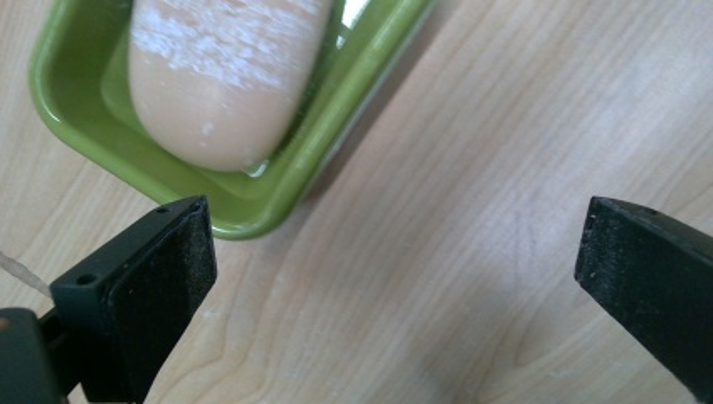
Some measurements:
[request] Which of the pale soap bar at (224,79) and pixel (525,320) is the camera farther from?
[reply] pixel (525,320)
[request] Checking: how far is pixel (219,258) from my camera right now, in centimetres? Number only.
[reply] 16.3
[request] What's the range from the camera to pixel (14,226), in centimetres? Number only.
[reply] 16.6
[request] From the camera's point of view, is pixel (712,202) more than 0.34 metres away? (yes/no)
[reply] no
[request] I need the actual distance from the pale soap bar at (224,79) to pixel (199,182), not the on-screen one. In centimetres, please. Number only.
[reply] 4.4
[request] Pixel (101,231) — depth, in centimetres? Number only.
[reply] 16.4
